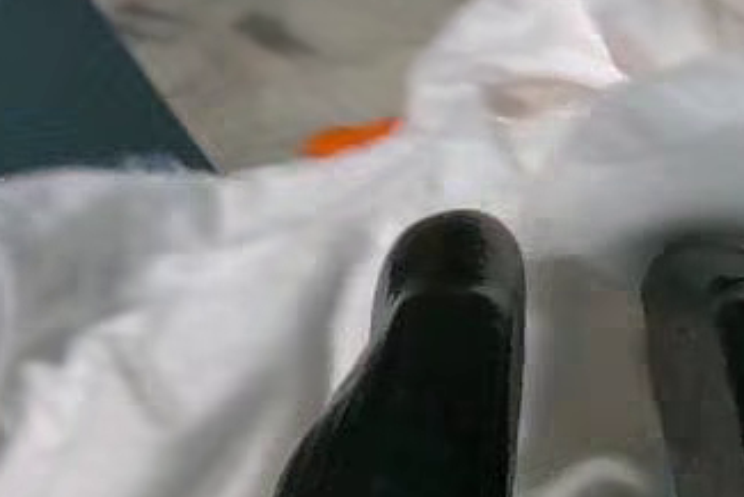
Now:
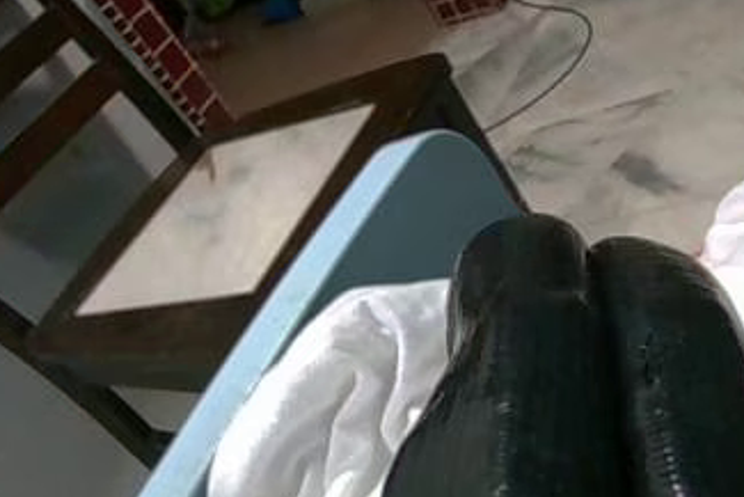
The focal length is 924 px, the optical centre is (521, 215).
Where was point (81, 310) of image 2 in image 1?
out of view
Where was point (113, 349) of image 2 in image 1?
out of view
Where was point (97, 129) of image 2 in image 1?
out of view
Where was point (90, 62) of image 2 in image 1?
out of view
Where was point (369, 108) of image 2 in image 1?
out of view
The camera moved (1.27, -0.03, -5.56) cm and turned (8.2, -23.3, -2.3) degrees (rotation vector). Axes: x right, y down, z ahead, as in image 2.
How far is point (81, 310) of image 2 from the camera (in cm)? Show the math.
Same point in image 1: out of view, so can't triangulate
Depth by eye ≈ 88.7 cm
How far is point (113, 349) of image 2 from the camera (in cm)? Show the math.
Same point in image 1: out of view, so can't triangulate
Depth by eye ≈ 81.1 cm
